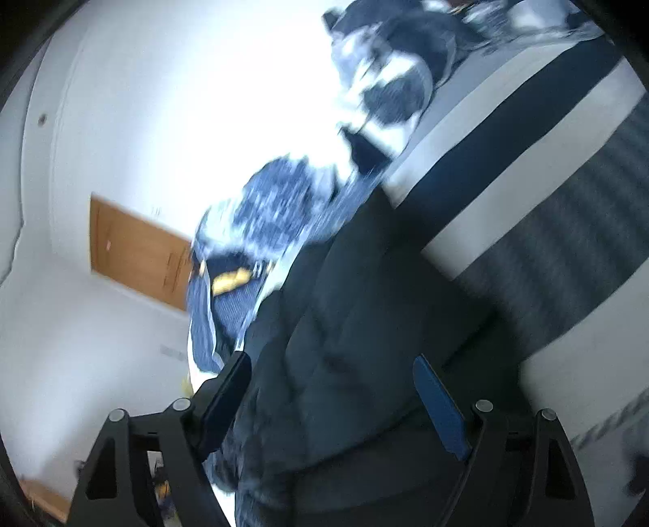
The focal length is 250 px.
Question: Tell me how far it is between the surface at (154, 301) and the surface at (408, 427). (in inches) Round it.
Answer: 114in

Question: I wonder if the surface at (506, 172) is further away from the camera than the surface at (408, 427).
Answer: yep

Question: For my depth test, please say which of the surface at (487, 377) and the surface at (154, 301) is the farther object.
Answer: the surface at (154, 301)

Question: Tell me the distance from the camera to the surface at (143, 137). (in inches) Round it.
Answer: 47in

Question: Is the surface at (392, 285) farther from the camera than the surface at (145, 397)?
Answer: nope

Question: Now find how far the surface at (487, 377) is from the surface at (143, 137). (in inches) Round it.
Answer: 84in

